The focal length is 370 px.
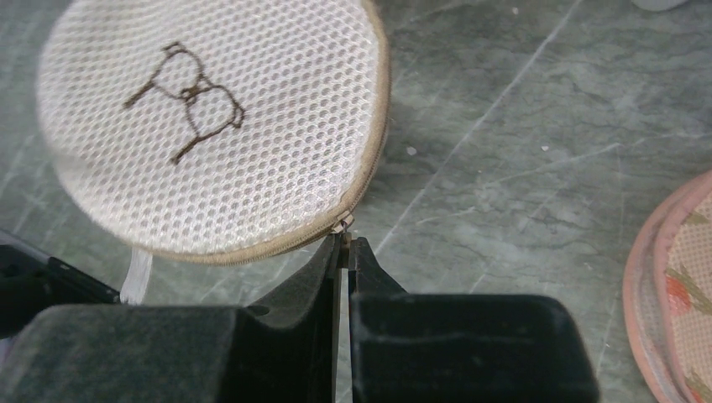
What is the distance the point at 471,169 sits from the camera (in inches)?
10.97

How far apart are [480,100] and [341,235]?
0.629ft

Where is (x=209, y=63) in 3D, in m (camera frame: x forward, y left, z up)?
(0.160, 0.068, 0.060)

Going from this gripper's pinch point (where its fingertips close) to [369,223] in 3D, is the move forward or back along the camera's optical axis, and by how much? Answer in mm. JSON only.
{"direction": "forward", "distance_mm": 153}

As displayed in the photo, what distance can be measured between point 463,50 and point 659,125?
14.4 centimetres

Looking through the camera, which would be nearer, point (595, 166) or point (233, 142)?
point (233, 142)

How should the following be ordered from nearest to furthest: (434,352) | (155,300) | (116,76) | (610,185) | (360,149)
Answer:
(434,352), (360,149), (116,76), (610,185), (155,300)

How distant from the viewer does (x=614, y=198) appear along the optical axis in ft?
0.813

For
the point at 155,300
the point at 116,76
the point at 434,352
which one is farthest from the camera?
the point at 155,300

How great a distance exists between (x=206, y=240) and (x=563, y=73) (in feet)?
0.861

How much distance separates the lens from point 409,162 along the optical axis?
29.4 cm

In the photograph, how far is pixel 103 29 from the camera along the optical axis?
16.8 cm

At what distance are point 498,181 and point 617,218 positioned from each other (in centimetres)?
8.1

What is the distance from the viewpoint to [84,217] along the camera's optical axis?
1.337 ft

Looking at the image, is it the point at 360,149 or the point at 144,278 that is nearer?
the point at 360,149

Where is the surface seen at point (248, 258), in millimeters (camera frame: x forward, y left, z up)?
(141, 44, -23)

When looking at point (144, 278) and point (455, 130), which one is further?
point (144, 278)

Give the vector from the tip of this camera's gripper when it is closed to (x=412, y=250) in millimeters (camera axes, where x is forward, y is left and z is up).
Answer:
(140, -45, -22)

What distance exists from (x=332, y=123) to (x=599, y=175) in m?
0.206

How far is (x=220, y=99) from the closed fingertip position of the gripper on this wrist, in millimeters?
83

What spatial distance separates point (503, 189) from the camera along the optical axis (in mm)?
271

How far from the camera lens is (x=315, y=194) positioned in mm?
139

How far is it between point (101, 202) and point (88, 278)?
33.0cm

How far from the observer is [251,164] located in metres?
0.145

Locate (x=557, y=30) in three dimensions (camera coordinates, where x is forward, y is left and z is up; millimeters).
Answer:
(265, -143, 124)

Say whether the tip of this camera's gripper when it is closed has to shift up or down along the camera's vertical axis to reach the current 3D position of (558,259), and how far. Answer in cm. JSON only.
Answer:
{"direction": "down", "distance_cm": 2.4}

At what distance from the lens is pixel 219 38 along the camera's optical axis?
0.162m
